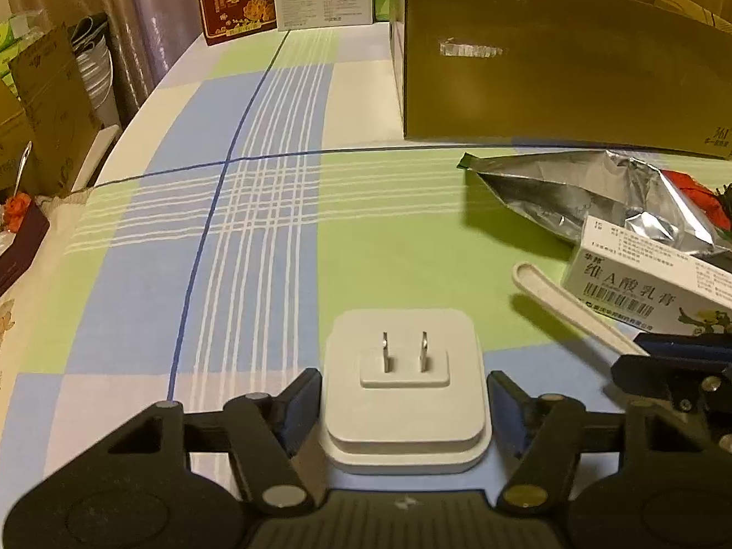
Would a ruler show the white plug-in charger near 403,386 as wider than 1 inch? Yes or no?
yes
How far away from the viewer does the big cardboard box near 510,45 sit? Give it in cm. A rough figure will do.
Roughly 24 centimetres.
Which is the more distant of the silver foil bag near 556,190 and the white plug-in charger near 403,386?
The silver foil bag is further.
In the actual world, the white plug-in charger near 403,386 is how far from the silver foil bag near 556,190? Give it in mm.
132 millimetres or so.
